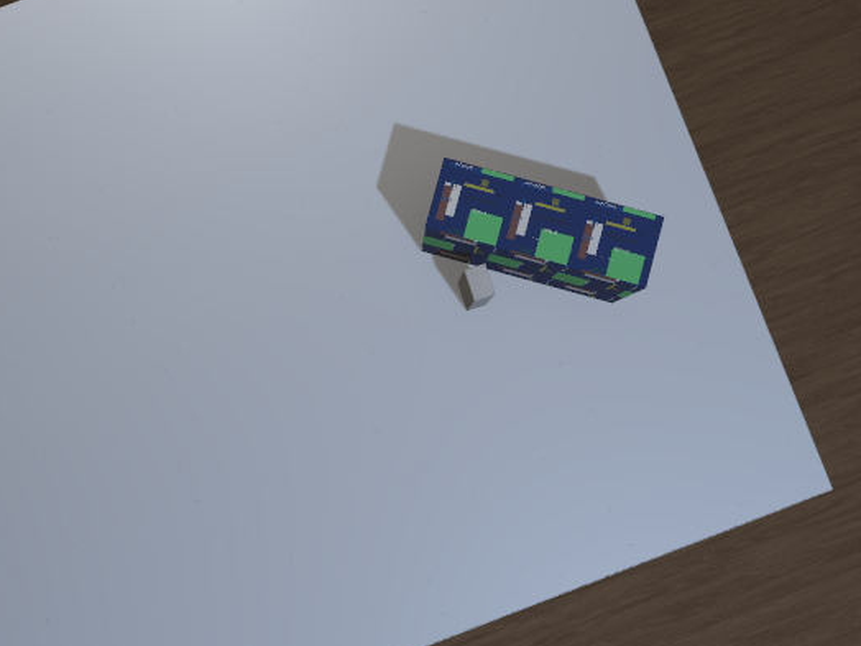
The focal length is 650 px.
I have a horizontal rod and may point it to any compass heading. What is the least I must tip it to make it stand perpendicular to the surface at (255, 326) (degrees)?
90

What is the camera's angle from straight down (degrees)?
7

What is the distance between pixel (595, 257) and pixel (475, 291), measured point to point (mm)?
98

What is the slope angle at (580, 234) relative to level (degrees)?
0

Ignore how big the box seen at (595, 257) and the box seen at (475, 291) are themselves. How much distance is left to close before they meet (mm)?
10

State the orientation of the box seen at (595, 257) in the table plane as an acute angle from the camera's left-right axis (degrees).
15

